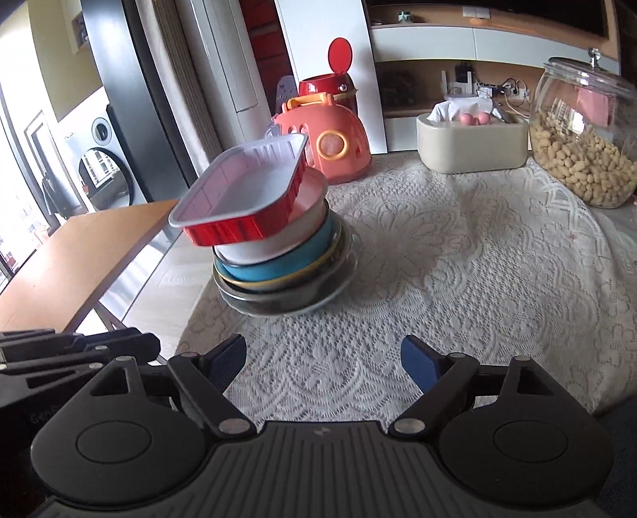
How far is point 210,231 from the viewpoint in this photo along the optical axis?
23.4 centimetres

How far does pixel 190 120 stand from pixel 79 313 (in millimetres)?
1367

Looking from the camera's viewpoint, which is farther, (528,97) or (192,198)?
(528,97)

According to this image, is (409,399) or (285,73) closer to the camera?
(409,399)

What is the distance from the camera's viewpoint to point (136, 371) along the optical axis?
0.233 ft

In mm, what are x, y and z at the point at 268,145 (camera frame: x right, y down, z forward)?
(-66, -150, 338)

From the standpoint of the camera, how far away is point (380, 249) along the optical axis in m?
0.400

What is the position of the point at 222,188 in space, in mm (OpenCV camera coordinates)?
(-118, -93, 327)

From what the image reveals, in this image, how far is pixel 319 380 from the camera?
0.276m

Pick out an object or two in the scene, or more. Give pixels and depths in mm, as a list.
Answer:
- pink toy carrier (331, 144): 507 mm
- tray (243, 191): 323 mm

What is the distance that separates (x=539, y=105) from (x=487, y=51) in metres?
1.203

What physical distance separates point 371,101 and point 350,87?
35.1cm

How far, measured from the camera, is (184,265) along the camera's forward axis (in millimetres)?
1215

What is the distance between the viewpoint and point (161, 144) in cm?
131.5

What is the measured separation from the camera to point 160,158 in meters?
1.374

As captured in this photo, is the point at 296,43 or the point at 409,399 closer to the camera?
the point at 409,399

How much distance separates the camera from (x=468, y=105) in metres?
0.456

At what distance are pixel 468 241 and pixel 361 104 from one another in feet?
4.530
